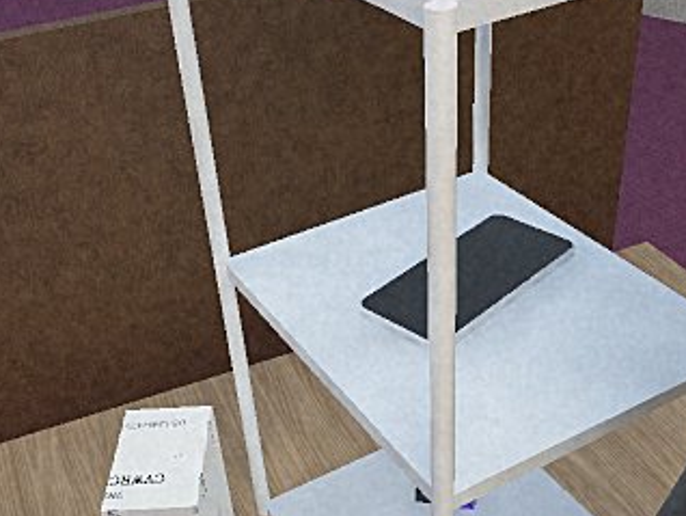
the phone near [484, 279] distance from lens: 63 centimetres.
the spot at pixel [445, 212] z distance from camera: 38 centimetres.
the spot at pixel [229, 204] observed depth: 98 centimetres.
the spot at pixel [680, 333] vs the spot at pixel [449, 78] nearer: The spot at pixel [449, 78].
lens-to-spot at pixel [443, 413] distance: 44 centimetres.
